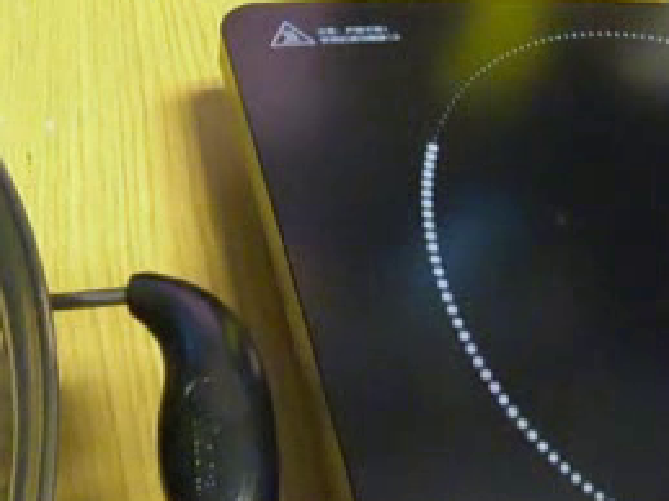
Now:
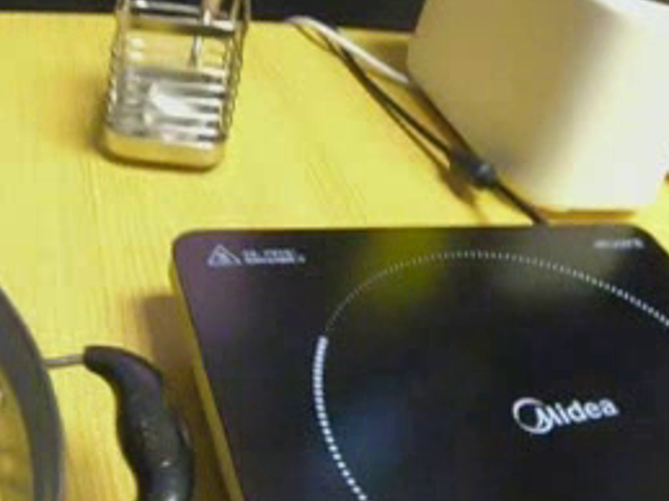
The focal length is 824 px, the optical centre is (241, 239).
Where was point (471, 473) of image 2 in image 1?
[638, 334]
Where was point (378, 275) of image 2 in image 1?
[494, 59]
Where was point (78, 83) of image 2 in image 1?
out of view
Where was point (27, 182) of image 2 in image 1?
out of view
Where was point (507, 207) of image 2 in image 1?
out of view
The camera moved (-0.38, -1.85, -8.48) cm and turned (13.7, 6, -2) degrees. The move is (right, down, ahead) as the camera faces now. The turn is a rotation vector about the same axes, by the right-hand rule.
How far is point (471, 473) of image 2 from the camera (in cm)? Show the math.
Same point in image 1: (638, 334)
Lens distortion: too large to triangulate
Estimated depth ≈ 26.1 cm
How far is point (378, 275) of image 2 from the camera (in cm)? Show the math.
Same point in image 1: (494, 59)
Lens distortion: too large to triangulate
Estimated depth ≈ 34.1 cm
